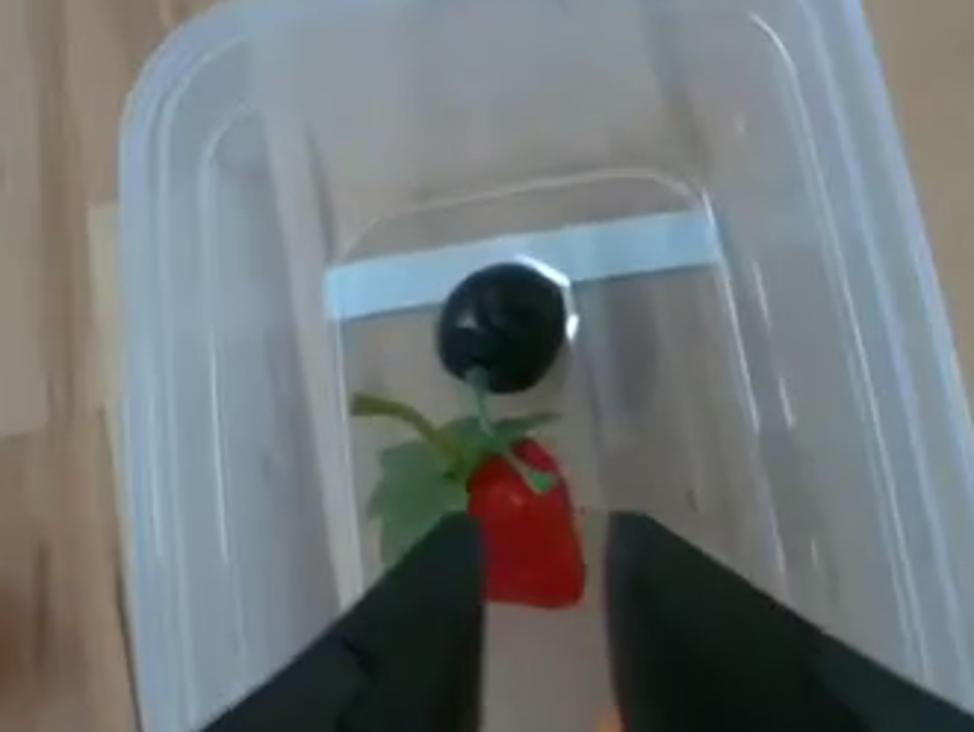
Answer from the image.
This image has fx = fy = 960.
In the plane normal to the approach direction, the tool must move to align with the dark round berry by 0.4 centimeters to the left and 0.7 centimeters up.
From the lens, the dark round berry is about 18.1 centimeters away.
